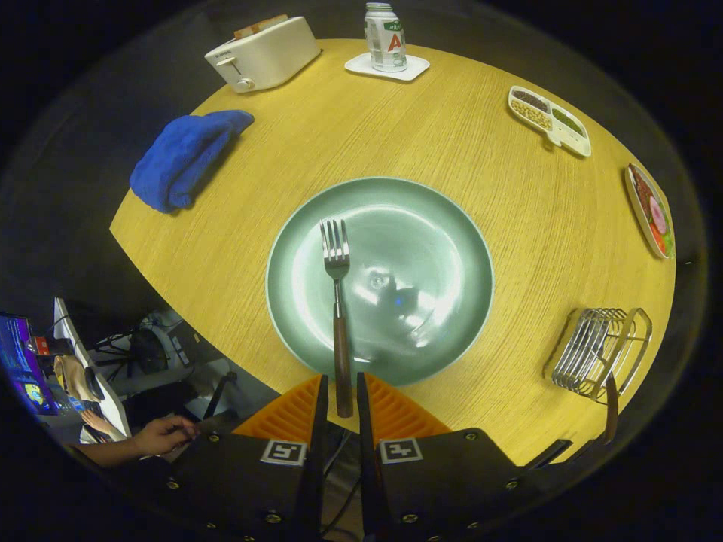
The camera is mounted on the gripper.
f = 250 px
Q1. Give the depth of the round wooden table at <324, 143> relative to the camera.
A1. roughly 27.5 cm

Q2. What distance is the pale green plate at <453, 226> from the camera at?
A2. roughly 22.4 cm

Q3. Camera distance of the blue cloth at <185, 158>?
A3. roughly 23.8 cm

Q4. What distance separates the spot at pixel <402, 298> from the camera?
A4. roughly 22.5 cm

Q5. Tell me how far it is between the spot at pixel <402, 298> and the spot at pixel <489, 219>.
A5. roughly 13.8 cm

